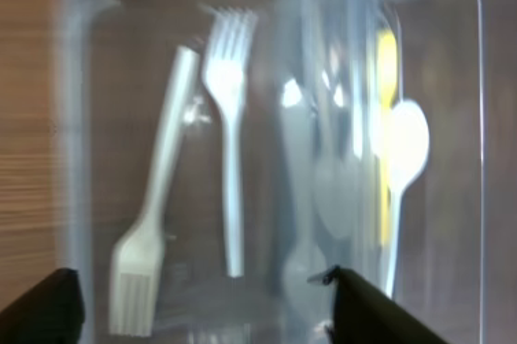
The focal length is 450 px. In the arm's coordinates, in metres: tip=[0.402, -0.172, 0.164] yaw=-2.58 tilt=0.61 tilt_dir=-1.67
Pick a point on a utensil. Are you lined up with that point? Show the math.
Utensil: at (136, 261)
Where the gripper would land if it went straight down: (87, 193)
Gap right in the picture ≈ 0.031 m
Gap up in the picture ≈ -0.042 m
Picture right, in the arm's axes = (cos(yaw), sin(yaw)) = (cos(-2.58), sin(-2.58)) = (-0.846, -0.533)
Picture up, in the arm's axes = (-sin(yaw), cos(yaw)) = (0.533, -0.846)
Move = gap right × picture right + gap up × picture up = 0.031 × (-0.846, -0.533) + (-0.042) × (0.533, -0.846) = (-0.049, 0.019) m
Target = tip + move = (0.402, -0.172) + (-0.049, 0.019) = (0.353, -0.153) m
Length of the move = √((-0.049)² + 0.019²) = 0.053 m
Lined up (within 0.02 m)? 0.053 ≥ 0.02, so no
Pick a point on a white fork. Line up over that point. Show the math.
White fork: at (231, 36)
Where the gripper would land if it went straight down: (87, 193)
Gap right in the picture ≈ 0.090 m
Gap up in the picture ≈ 0.099 m
Picture right, in the arm's axes = (cos(yaw), sin(yaw)) = (cos(-2.58), sin(-2.58)) = (-0.846, -0.533)
Picture up, in the arm's axes = (-sin(yaw), cos(yaw)) = (0.533, -0.846)
Move = gap right × picture right + gap up × picture up = 0.090 × (-0.846, -0.533) + 0.099 × (0.533, -0.846) = (-0.023, -0.132) m
Target = tip + move = (0.402, -0.172) + (-0.023, -0.132) = (0.379, -0.304) m
Length of the move = √((-0.023)² + (-0.132)²) = 0.134 m
Lined up before the move (within 0.02 m)? 0.134 ≥ 0.02, so no
